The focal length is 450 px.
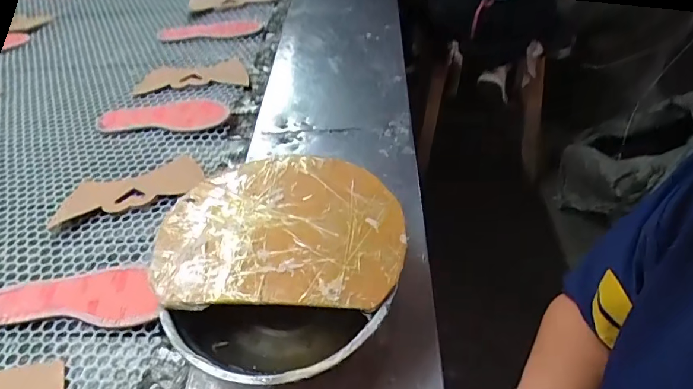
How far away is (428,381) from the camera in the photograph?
39.7 cm

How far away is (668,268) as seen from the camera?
0.255 m

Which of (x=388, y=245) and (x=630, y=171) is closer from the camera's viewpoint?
(x=388, y=245)

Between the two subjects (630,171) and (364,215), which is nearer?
(364,215)

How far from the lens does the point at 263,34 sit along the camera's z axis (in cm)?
97.0

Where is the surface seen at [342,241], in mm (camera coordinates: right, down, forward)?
(-4, 45, 423)

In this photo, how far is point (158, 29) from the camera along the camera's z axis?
3.239 feet

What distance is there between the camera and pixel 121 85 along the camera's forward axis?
848 millimetres

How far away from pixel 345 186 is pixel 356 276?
116 millimetres

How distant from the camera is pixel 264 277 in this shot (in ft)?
1.326

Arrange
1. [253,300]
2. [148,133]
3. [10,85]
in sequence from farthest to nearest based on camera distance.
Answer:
[10,85]
[148,133]
[253,300]

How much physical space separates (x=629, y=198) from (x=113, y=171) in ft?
4.070

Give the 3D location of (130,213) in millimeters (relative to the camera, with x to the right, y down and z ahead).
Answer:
(-294, 26, 605)

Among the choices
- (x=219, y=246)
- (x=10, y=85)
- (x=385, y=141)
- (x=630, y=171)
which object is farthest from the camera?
(x=630, y=171)

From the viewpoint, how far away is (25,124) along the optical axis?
30.38 inches

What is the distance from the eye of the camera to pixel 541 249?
158.2 cm

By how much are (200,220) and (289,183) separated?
0.328ft

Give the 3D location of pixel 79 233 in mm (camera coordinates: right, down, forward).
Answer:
(-356, 52, 595)

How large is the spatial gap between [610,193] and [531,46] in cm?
45.3

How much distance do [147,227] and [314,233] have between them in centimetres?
27.5

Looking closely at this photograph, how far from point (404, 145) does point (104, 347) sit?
0.433 m

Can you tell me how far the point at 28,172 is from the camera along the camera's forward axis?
691 millimetres

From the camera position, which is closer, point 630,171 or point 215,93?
point 215,93
